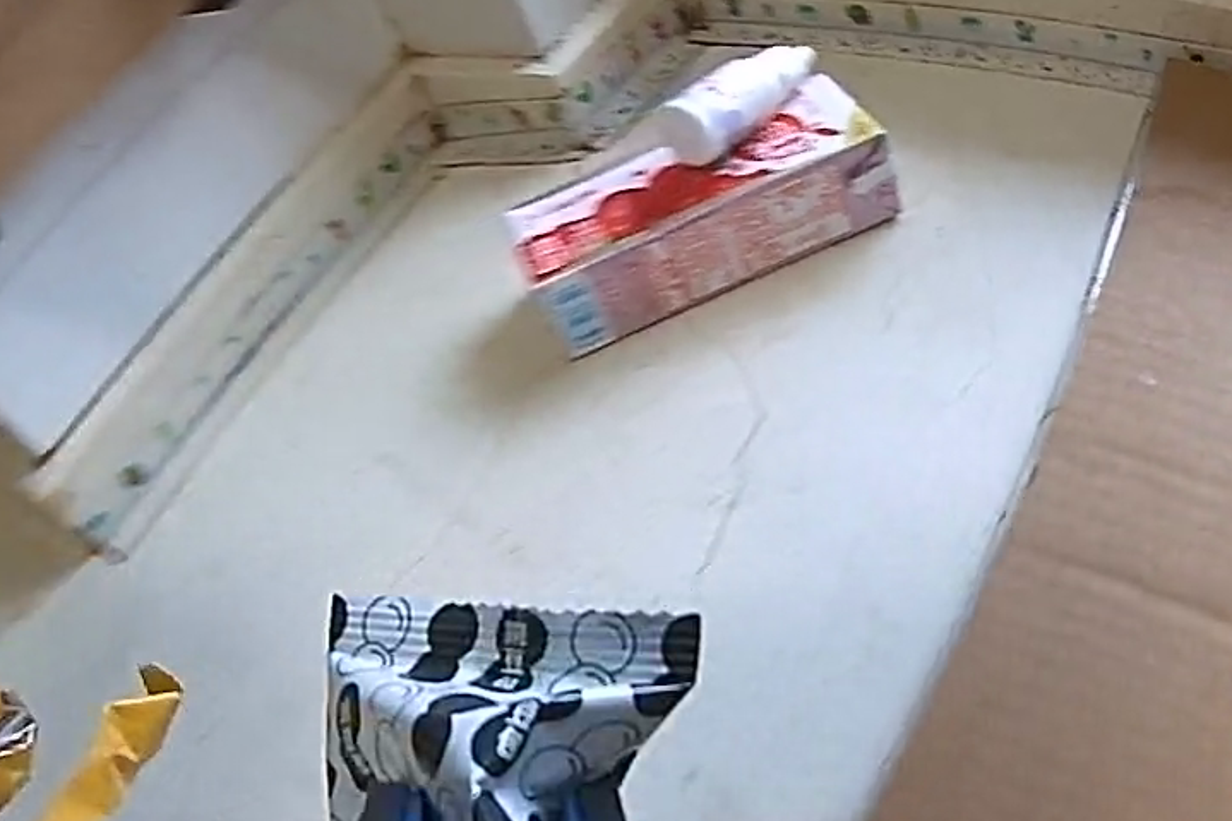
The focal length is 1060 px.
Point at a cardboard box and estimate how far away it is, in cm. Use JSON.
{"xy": [641, 237], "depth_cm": 33.9}
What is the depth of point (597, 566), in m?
0.319
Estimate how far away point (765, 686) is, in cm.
27.4
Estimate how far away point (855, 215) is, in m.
0.343
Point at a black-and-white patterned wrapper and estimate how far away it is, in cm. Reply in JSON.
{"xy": [489, 708], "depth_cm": 11.5}
